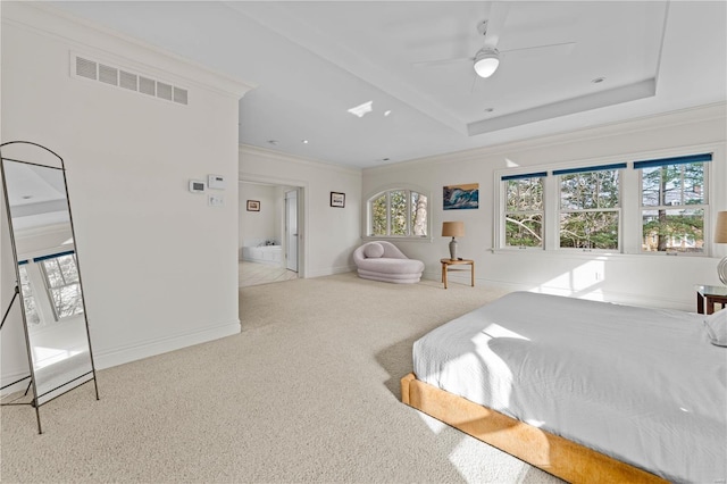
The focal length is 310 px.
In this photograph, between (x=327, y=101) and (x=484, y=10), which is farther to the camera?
(x=327, y=101)

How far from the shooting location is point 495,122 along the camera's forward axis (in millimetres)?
4594

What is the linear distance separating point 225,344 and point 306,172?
447 cm

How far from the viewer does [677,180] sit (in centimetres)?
407

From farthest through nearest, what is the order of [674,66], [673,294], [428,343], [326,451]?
1. [673,294]
2. [674,66]
3. [428,343]
4. [326,451]

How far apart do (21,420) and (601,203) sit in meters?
6.39

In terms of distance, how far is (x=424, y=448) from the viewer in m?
1.48

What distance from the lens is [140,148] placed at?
2479 millimetres

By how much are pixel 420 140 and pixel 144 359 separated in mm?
4664

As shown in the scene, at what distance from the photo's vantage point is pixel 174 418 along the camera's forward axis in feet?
5.63

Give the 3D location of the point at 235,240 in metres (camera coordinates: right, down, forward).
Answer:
(-1.27, -0.02, 3.08)

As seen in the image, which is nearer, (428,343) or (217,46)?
(428,343)

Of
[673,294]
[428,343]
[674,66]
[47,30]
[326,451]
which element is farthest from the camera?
[673,294]

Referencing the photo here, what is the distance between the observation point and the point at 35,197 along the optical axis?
194cm

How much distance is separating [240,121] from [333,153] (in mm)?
2167

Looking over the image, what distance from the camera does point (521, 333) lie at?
1.78m

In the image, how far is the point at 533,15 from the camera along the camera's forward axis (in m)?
2.34

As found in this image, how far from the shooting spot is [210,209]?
2.88 metres

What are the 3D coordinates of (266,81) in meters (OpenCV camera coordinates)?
(-0.98, -1.61, 3.10)

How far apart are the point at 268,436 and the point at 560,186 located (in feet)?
17.5

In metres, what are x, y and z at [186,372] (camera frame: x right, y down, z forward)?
(-1.30, 0.95, 2.26)

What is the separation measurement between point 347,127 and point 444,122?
55.1 inches

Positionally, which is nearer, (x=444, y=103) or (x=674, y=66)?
(x=674, y=66)
